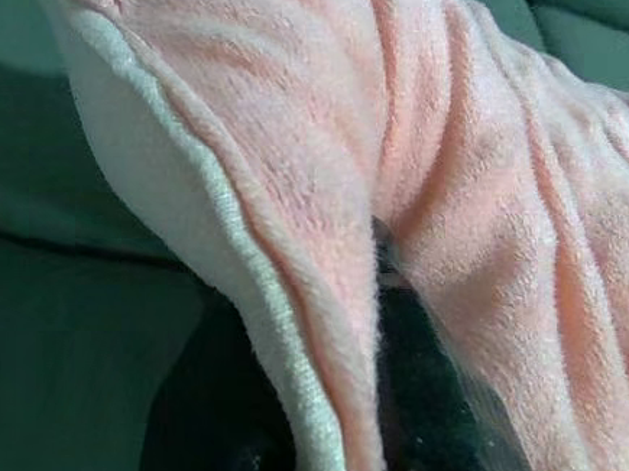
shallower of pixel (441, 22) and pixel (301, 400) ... pixel (301, 400)
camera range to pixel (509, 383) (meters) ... 0.087
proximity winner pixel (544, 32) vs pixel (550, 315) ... pixel (550, 315)
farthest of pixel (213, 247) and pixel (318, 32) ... pixel (318, 32)
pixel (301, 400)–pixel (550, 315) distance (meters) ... 0.058
